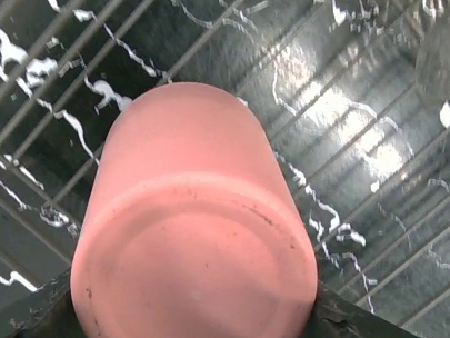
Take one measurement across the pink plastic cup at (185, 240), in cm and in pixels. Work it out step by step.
Physical size ≈ 5.7 cm
Edge pixels: (71, 288), (290, 196)
Size in pixels = √((290 − 71)² + (288 − 196)²) = 238 px
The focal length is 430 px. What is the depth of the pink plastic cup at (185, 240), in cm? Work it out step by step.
Depth = focal length × physical size ÷ size in pixels = 430 × 5.7 ÷ 238 = 10.3 cm
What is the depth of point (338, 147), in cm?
24.6
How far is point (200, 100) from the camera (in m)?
0.151
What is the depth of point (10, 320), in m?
0.092
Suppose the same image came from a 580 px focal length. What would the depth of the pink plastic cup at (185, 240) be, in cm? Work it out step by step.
Depth = focal length × physical size ÷ size in pixels = 580 × 5.7 ÷ 238 = 13.9 cm
